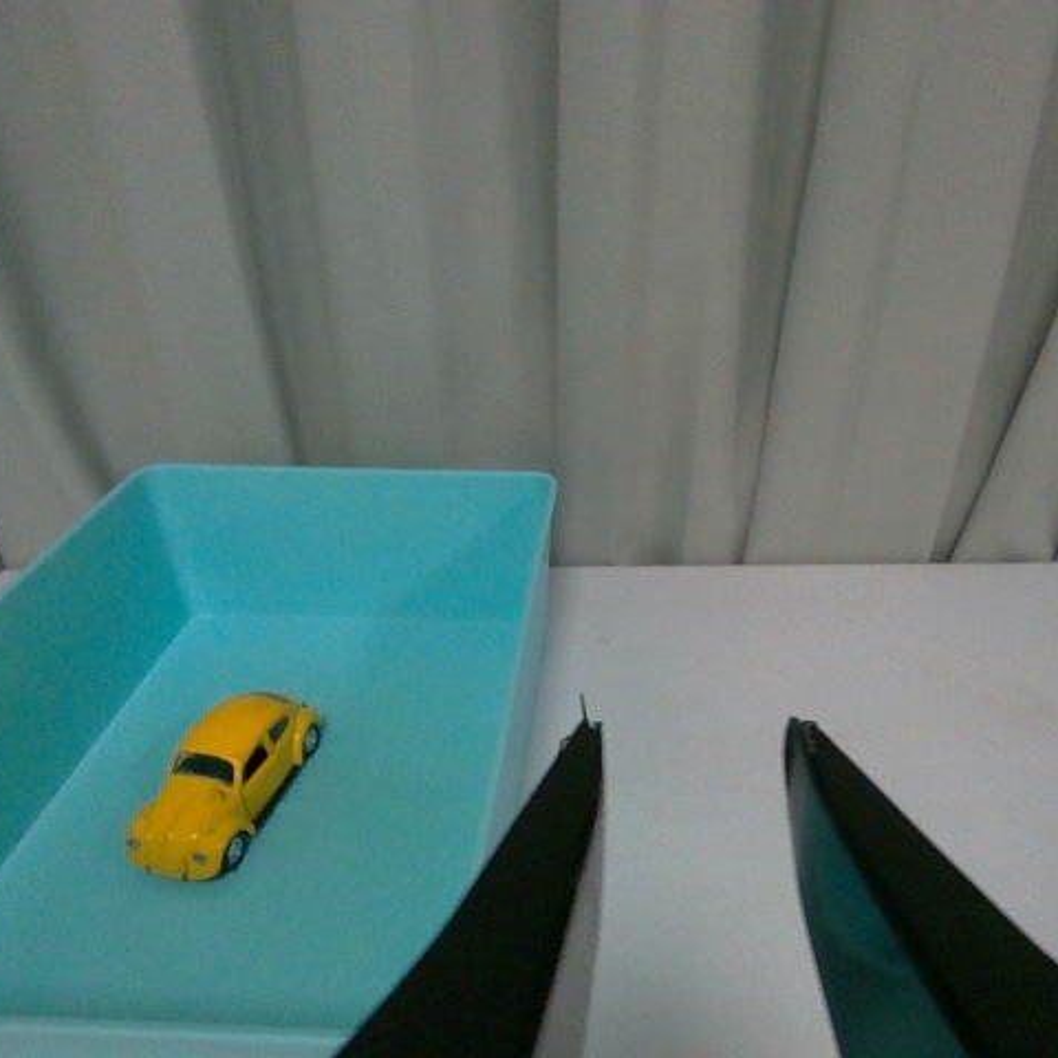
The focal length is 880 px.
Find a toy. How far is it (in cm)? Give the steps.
Location: (245, 748)
Opposite edges: (164, 873), (282, 695)
Apparent span = sqrt((282 - 164)**2 + (873 - 695)**2) = 214 px
Actual span ~ 9.2 cm
Distance = focal length * actual span / apparent span = 880 * 9.2 / 214 = 37.8 cm
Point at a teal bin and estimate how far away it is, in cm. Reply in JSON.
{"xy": [12, 781], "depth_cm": 39.9}
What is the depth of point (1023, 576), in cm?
59.6
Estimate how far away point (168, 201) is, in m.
0.454
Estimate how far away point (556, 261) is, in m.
0.483
